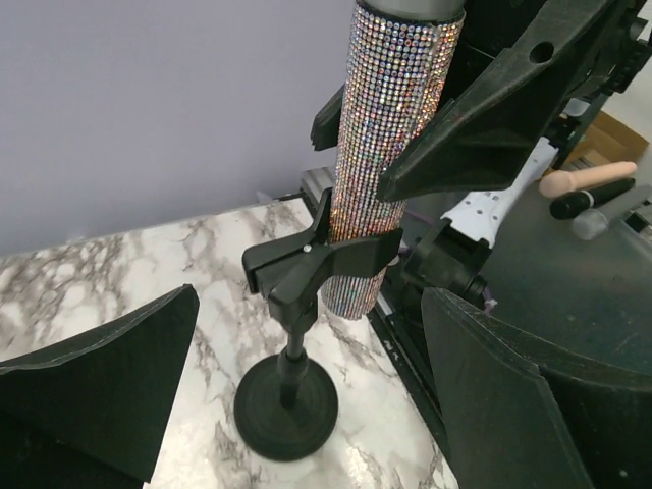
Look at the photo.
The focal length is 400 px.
The sideways direction that takes the gripper toward the black desk stand @ (266, 410) is left.
As seen in the photo, from the gripper the microphone @ (403, 40) is off to the right.
Looking at the image, the black desk stand @ (266, 410) is positioned relative to the microphone @ (403, 40) in this vertical direction: down.
the microphone @ (403, 40) is the destination; in depth from the camera, the black desk stand @ (266, 410) goes closer
